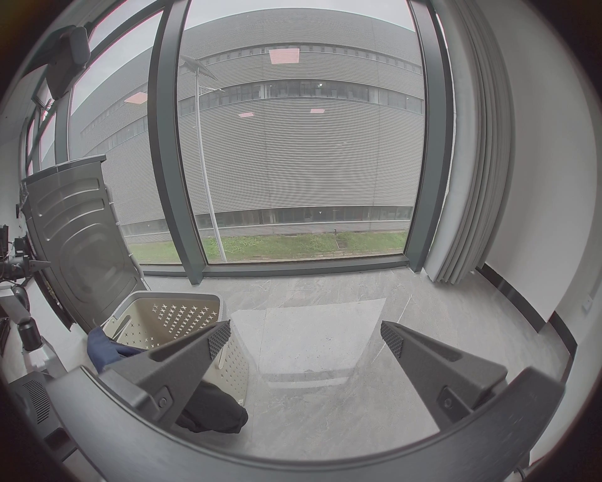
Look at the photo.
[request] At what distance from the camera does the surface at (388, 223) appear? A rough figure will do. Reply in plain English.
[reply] About 979mm from the camera.
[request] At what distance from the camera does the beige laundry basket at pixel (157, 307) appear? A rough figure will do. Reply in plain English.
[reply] About 402mm from the camera.
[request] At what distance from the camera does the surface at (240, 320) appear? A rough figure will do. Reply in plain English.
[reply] About 705mm from the camera.
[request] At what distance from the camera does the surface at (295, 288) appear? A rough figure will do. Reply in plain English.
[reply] About 903mm from the camera.
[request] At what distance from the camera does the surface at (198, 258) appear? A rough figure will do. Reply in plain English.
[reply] About 938mm from the camera.
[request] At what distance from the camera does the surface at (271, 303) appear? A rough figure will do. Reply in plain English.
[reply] About 805mm from the camera.
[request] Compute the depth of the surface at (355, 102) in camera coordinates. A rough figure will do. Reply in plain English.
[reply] The depth is 653mm.
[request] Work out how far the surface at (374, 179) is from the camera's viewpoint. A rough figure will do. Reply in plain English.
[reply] It's 848mm away.
